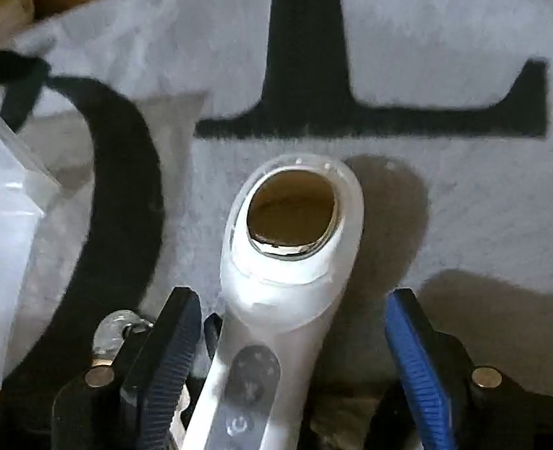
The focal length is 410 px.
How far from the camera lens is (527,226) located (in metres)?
0.135

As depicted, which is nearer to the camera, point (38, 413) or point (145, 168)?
point (38, 413)

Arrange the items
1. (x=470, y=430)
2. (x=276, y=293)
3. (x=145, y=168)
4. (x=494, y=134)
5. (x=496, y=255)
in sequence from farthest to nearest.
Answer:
(x=145, y=168) > (x=494, y=134) > (x=496, y=255) > (x=276, y=293) > (x=470, y=430)

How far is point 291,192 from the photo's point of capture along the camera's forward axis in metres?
0.120

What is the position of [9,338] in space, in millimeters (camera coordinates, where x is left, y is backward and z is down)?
(120, -149, 52)

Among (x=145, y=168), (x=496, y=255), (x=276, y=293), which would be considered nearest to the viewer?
(x=276, y=293)

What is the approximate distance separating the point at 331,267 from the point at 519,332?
74 mm

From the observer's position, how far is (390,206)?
0.149m

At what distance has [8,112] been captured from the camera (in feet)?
0.709

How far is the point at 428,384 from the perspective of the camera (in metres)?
0.077

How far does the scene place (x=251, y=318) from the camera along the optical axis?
11.3 centimetres

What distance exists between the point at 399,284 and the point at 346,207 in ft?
0.135

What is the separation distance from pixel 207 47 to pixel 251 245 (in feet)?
0.470

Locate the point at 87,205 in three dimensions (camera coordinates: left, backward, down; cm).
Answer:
(8.7, -17.3, -0.8)

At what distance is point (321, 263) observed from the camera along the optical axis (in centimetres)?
11.1

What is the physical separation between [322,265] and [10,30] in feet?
0.971

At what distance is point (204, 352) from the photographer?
0.444 ft

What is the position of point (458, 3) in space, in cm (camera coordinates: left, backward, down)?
(-10.1, -18.4, -12.2)

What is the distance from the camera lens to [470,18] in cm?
18.1

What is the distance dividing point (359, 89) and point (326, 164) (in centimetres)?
7.3

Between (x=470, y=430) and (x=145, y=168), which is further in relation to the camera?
(x=145, y=168)

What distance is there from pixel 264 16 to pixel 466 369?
206mm

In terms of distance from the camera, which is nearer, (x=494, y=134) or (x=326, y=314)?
(x=326, y=314)
